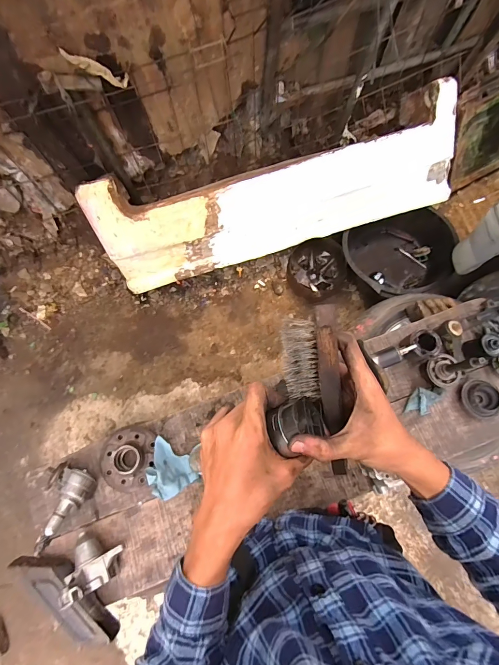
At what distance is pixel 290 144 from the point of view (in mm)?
1425

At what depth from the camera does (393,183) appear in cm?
133.4

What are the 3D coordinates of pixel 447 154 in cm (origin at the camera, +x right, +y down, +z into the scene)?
(74.8, -67.3, 129.6)

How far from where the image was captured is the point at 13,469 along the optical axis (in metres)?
1.24

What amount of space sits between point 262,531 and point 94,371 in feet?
3.72

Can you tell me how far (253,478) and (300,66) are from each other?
142.3cm

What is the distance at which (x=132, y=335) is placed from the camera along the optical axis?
144.3 cm

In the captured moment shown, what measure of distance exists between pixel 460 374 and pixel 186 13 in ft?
3.68

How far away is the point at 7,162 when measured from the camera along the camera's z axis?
41.81 inches

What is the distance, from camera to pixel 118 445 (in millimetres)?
801

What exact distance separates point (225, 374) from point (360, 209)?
2.831ft

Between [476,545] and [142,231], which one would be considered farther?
[142,231]

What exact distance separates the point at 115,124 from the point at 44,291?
2.392 ft

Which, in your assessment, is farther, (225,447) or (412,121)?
(412,121)

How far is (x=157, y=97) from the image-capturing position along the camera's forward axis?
101.8 cm

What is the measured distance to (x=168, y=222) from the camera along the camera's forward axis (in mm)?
1179

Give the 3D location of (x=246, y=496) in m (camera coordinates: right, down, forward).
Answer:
(-0.002, 0.137, 0.286)

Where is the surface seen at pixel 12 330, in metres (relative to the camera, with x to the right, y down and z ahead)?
(-0.944, -0.009, 1.369)

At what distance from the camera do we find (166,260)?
127.9 centimetres

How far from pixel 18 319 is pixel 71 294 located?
219mm

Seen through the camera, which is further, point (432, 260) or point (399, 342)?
point (432, 260)

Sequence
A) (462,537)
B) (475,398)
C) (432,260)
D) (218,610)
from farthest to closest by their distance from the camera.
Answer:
(432,260) → (475,398) → (462,537) → (218,610)

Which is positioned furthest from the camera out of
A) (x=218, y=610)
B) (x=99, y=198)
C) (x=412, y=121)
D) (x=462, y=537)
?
(x=412, y=121)
